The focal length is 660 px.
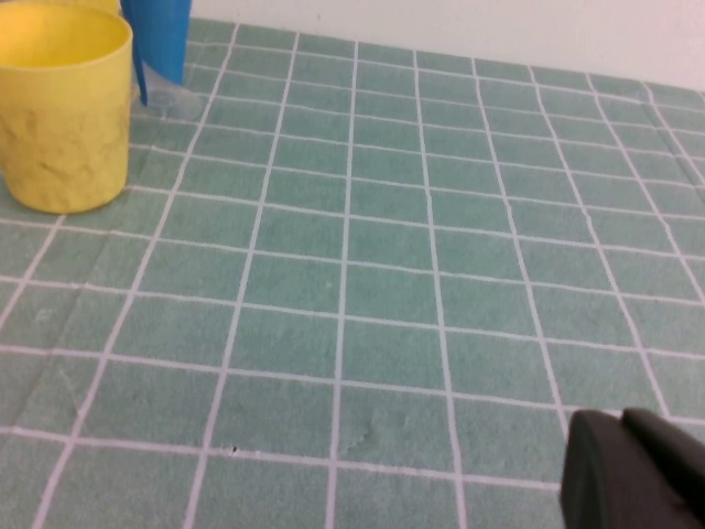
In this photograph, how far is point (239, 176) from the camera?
40.1 centimetres

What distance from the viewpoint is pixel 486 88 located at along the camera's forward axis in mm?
545

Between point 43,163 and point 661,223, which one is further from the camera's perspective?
point 661,223

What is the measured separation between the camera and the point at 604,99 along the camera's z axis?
561 millimetres

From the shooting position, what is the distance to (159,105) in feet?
1.468

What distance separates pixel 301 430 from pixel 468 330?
0.105 meters

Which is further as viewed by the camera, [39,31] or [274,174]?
[274,174]

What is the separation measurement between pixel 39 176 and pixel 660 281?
0.338 metres

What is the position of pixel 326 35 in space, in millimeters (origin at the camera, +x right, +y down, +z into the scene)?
(-15, -206, 579)

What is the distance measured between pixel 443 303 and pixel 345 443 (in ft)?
0.338

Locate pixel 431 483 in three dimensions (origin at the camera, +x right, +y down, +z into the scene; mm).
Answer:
(34, 82, 259)

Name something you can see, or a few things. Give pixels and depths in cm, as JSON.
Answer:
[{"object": "yellow cup", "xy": [64, 105], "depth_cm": 30.1}]

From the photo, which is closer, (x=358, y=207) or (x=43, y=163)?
(x=43, y=163)

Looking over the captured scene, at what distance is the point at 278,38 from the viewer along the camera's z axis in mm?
560

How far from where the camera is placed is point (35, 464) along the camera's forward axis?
0.792 feet

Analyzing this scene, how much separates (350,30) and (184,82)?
169 millimetres

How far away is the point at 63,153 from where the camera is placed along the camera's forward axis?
31.9 cm

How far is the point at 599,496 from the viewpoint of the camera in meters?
0.088
